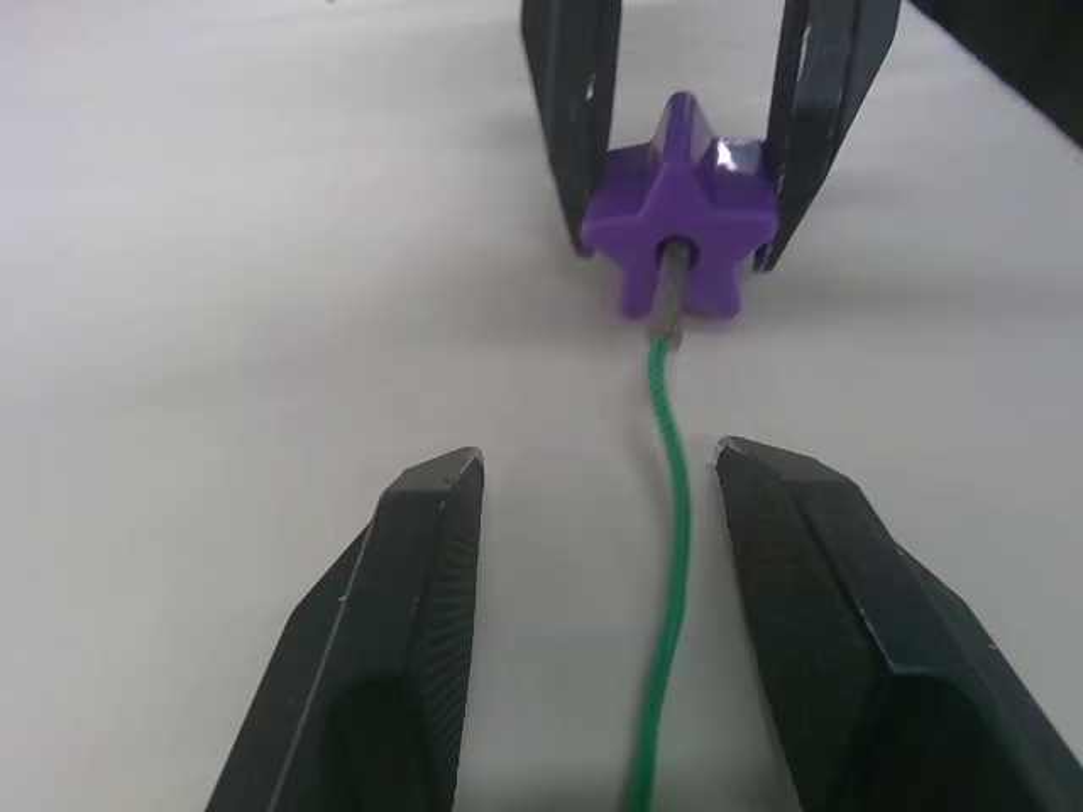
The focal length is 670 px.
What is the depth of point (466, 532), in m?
0.08
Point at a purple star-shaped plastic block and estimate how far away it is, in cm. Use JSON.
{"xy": [694, 186], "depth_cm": 10.0}
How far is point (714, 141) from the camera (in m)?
0.11
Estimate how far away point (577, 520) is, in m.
0.10
